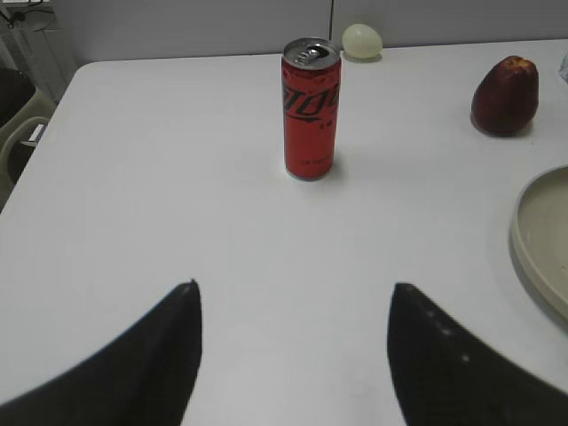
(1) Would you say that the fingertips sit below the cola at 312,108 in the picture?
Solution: yes
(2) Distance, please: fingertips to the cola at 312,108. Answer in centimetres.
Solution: approximately 30.3 cm
